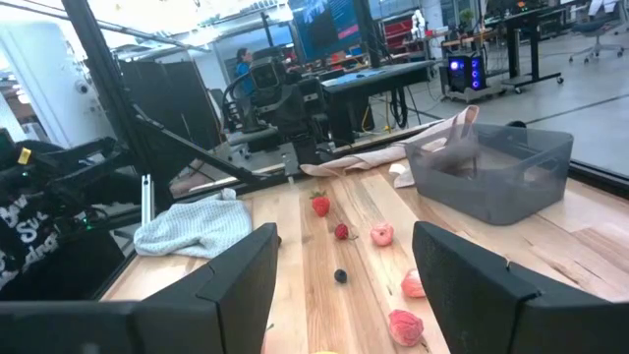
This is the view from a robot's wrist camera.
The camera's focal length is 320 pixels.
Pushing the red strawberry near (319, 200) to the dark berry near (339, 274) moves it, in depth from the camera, closer
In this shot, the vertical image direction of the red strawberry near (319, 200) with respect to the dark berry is up.
